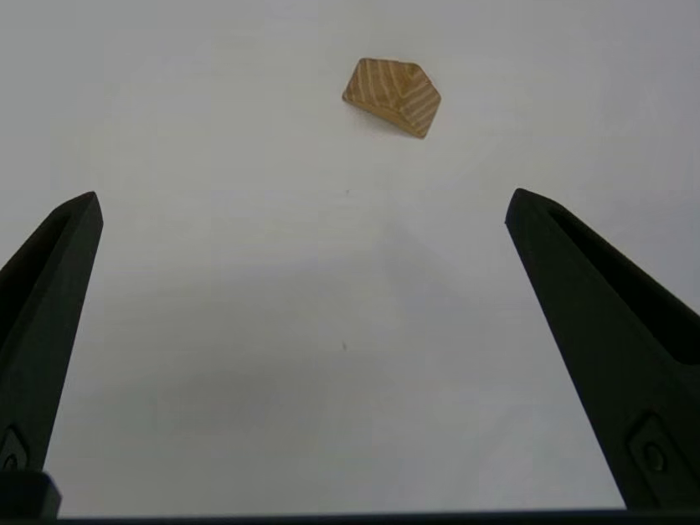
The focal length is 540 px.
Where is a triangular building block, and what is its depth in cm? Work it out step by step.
Position in the image: (393, 97)
Endpoints: (354, 70), (436, 111)
Size in the image = sqrt((436 - 354)^2 + (111 - 70)^2) = 92 px
Actual size: about 4.8 cm
Distance from the camera = focal length * actual size / size in the image = 540 * 4.8 / 92 = 28.2 cm
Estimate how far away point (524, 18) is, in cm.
28.9
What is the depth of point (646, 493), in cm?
7.9
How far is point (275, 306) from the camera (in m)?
0.28
